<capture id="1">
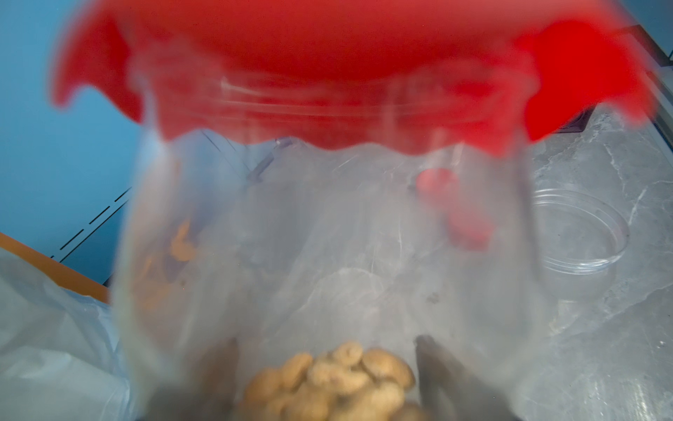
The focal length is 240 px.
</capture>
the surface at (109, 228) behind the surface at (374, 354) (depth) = 31.0 cm.
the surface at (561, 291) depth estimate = 24.9 cm.
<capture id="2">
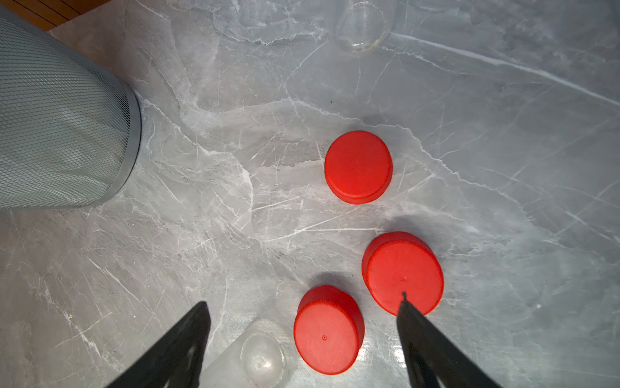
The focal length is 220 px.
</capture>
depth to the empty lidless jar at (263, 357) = 25.5 cm.
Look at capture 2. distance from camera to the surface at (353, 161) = 21.7 cm.
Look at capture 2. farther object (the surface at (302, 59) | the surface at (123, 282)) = The surface at (123, 282).
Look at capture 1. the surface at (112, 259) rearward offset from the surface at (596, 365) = 18.1 cm.
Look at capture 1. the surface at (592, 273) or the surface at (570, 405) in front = The surface at (570, 405).
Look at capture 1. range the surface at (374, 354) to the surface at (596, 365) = 27.3 cm.
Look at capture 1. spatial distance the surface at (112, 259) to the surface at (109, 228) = 4.7 cm.
